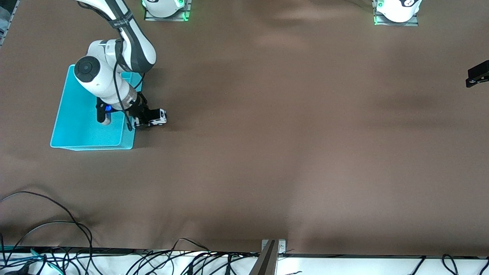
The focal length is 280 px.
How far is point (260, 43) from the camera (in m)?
1.21
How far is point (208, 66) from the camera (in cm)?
118.0
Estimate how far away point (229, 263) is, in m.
0.94
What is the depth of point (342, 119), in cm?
110.4
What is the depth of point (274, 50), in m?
1.20
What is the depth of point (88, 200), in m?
1.01
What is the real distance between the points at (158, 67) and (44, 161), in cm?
54.3
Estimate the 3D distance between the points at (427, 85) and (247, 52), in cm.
75.3
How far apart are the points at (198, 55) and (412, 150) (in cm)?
93.2
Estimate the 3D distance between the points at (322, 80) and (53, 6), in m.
1.25
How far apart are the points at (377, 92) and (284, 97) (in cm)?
37.5
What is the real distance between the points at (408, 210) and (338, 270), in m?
0.32
